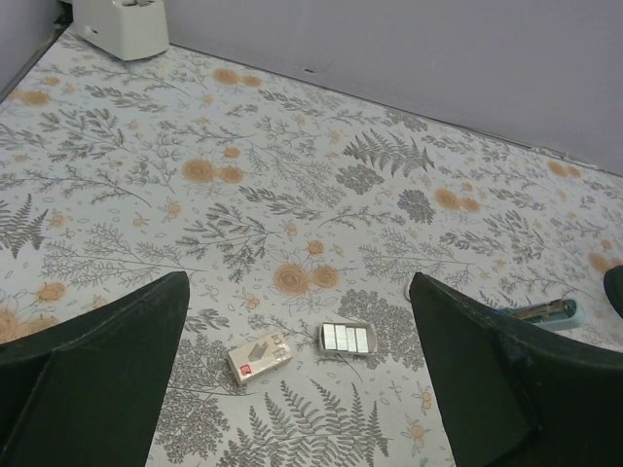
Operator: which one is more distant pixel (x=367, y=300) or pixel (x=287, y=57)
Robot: pixel (x=287, y=57)
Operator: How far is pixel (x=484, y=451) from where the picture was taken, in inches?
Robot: 3.6 inches
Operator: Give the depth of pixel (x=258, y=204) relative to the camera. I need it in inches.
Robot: 18.6 inches
